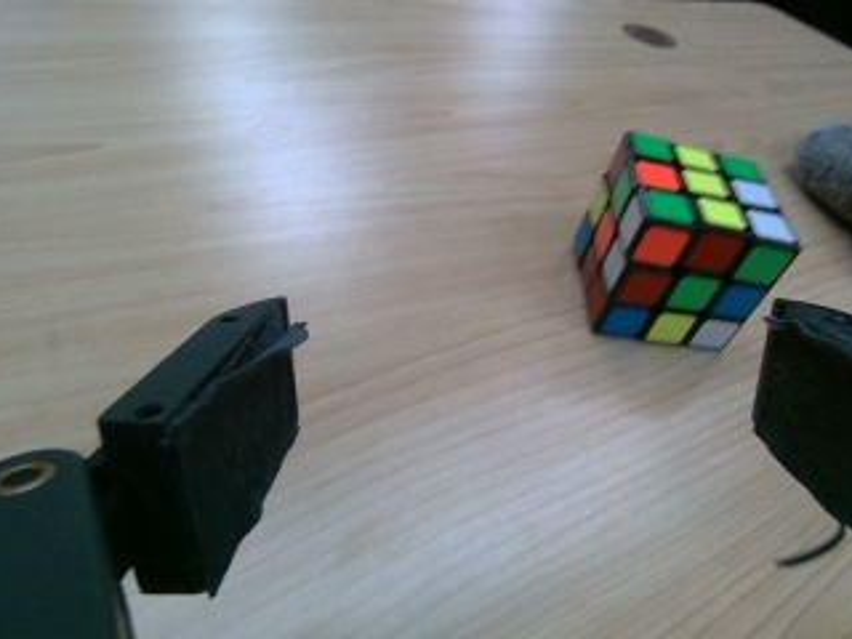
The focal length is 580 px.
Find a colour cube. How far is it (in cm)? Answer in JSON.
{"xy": [685, 238], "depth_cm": 18.9}
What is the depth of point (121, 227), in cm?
21.7
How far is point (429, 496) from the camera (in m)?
0.166
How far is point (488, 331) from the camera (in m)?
0.216
